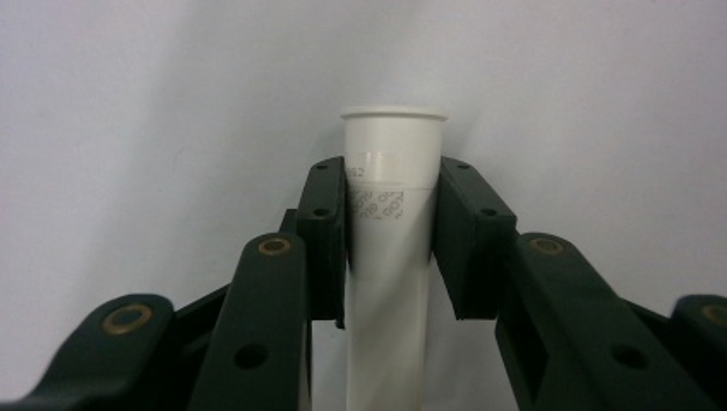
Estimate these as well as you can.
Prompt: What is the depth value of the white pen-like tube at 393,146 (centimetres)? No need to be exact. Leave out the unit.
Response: 8

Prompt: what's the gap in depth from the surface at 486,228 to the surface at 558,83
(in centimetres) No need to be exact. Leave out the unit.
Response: 3

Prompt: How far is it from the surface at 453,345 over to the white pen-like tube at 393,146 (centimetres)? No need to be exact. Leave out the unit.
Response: 7

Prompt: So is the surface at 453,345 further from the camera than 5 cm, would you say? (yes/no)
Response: Yes

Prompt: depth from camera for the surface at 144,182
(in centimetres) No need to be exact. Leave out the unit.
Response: 12

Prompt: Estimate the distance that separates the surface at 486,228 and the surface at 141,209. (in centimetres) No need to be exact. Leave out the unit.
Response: 11

